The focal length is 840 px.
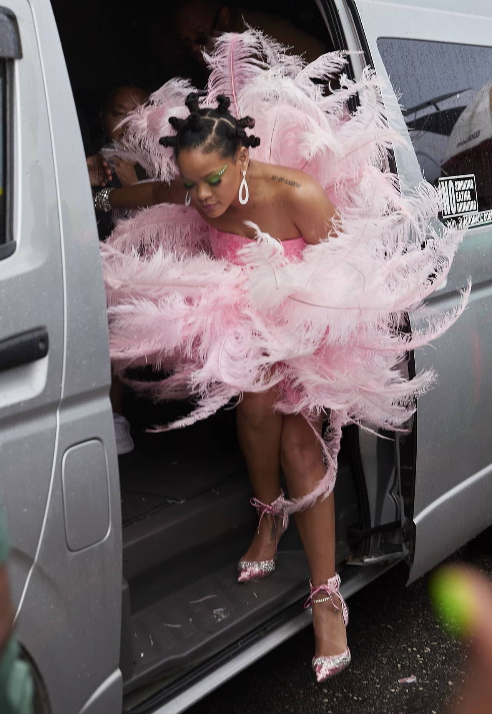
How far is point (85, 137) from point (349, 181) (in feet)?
4.73

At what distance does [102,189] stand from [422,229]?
1209mm

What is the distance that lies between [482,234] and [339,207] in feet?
2.34

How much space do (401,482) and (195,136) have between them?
132 centimetres

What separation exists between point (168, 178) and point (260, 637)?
148cm

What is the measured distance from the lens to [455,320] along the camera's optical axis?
106 inches

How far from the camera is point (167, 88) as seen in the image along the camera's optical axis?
2742mm

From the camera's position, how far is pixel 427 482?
2.86 metres

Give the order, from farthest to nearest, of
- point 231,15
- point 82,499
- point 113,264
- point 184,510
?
1. point 231,15
2. point 184,510
3. point 113,264
4. point 82,499

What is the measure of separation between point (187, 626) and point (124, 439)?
91cm

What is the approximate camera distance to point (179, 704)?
2.23 meters

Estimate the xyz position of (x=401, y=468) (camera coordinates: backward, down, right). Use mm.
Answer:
(-2805, 374, 523)

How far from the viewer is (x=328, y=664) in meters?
2.62

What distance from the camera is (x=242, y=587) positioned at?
280 cm

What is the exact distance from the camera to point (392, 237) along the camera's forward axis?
2.56m

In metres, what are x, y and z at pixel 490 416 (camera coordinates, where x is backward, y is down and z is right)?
(-3.20, 0.23, 0.94)

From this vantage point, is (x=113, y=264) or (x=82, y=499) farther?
(x=113, y=264)

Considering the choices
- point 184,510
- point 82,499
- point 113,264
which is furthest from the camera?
point 184,510

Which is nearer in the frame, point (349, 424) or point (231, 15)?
point (349, 424)

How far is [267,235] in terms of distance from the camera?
7.72 ft

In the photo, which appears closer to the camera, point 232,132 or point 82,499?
point 82,499

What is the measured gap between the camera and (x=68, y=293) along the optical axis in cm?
181

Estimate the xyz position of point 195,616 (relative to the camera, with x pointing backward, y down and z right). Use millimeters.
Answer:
(-2586, 803, -156)
